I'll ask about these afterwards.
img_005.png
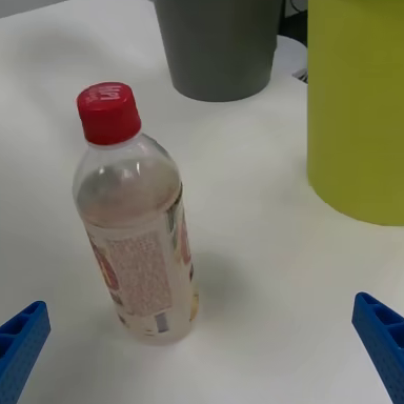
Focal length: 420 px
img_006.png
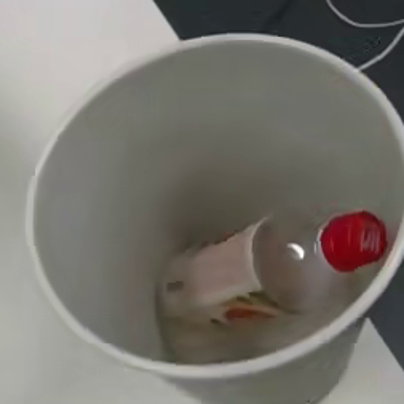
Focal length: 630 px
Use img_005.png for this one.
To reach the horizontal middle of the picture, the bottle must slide right.
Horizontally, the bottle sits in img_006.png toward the right.
